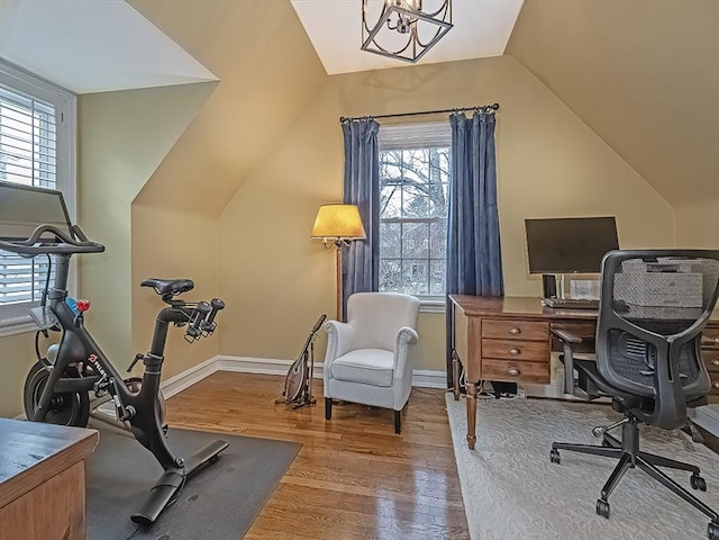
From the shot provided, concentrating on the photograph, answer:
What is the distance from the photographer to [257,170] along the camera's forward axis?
3871mm

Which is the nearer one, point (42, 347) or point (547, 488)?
point (547, 488)

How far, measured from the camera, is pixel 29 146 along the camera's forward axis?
2.59m

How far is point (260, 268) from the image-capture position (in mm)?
3902

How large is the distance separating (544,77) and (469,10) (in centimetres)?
87

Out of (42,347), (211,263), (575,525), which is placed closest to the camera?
(575,525)

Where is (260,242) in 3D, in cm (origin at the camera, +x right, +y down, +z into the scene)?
(-98, -27, 389)

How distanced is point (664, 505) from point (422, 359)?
1.97 meters

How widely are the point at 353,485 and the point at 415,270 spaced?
2067 mm

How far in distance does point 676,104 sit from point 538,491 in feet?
7.40

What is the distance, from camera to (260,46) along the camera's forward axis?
9.04 feet

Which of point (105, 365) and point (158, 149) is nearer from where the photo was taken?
point (105, 365)

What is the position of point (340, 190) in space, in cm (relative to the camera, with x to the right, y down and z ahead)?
(-17, -74, 371)

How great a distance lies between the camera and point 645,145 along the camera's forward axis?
2.79 meters

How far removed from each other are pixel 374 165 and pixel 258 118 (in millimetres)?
1061

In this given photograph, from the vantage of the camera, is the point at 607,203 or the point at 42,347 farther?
the point at 607,203

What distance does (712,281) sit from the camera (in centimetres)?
178

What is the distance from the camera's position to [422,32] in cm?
303

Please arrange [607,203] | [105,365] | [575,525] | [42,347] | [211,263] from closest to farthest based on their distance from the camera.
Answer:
[575,525]
[105,365]
[42,347]
[607,203]
[211,263]

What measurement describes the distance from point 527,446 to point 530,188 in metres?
2.06

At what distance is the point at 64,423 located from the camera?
85.0 inches

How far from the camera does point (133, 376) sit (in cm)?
296

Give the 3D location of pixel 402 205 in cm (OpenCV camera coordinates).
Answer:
(41, -61, 373)
